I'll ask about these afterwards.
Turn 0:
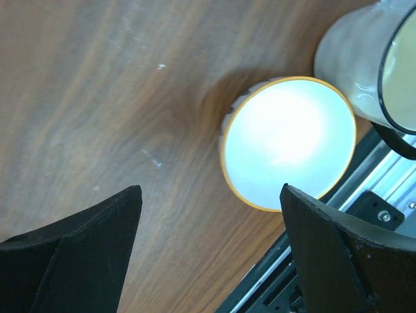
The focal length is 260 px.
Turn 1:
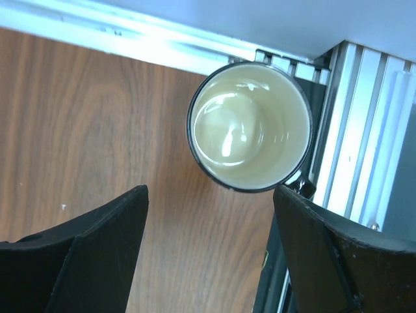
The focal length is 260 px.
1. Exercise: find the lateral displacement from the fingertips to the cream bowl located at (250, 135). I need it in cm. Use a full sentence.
The horizontal offset in the image from the tool tip to the cream bowl located at (250, 135) is 3.9 cm right.
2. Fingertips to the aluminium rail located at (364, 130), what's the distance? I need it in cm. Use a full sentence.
The distance from the fingertips to the aluminium rail located at (364, 130) is 21.3 cm.
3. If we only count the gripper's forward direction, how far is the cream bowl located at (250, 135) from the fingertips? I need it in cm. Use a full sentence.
Only counting the approach direction, the cream bowl located at (250, 135) is forward of the fingertip plane by 10.3 cm.
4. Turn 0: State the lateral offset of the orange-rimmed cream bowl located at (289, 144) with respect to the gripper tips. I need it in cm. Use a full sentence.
Measured left/right from the fingertips, the orange-rimmed cream bowl located at (289, 144) sits 7.3 cm right.
